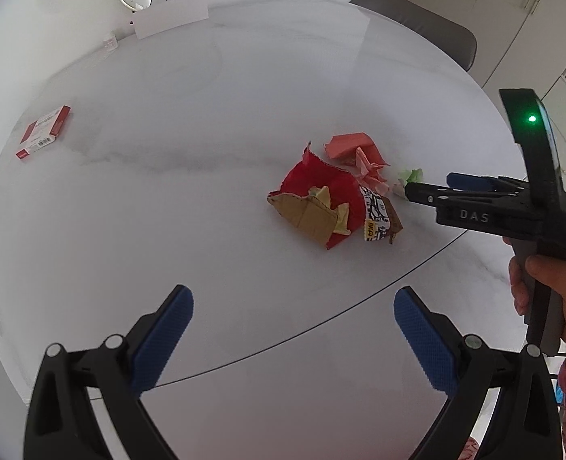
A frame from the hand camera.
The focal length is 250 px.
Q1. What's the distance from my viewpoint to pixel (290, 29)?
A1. 41.9 centimeters.

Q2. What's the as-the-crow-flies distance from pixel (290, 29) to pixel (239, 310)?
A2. 55.7 centimeters.

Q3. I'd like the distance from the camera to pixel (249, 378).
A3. 19.5 centimeters.

